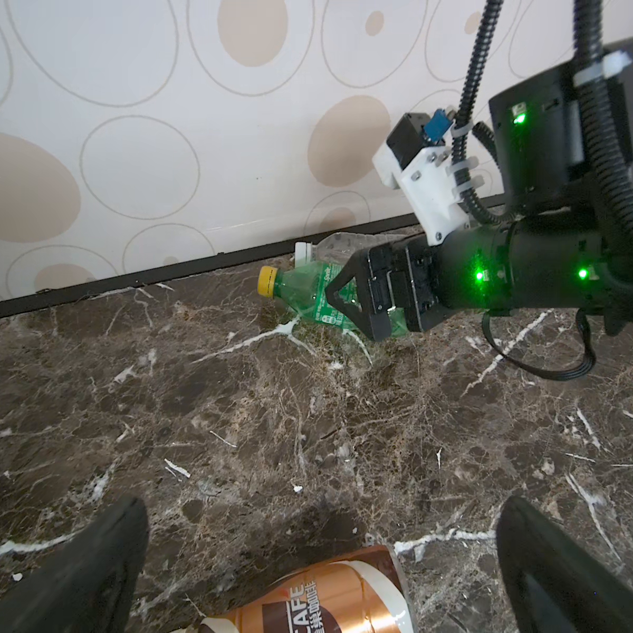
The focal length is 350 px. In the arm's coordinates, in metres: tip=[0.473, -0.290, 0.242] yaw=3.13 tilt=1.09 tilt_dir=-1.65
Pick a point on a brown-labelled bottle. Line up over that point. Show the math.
Brown-labelled bottle: pixel (323, 597)
Going straight down, the gripper lands at: (280, 564)
Error right in the image ≈ 0.026 m
Error up in the image ≈ -0.019 m
Image right, in the arm's axes = (cos(yaw), sin(yaw)) = (cos(3.13), sin(3.13)) = (-1.000, 0.012)
Image up, in the arm's axes = (-sin(yaw), cos(yaw)) = (-0.012, -1.000)
Move = error right × image right + error up × image up = 0.026 × (-1.000, 0.012) + (-0.019) × (-0.012, -1.000) = (-0.026, 0.019) m
Target = tip + move = (0.473, -0.290) + (-0.026, 0.019) = (0.447, -0.271) m
Distance to move = √((-0.026)² + 0.019²) = 0.032 m
Lined up to begin with (within 0.02 m)? 0.032 ≥ 0.02, so no
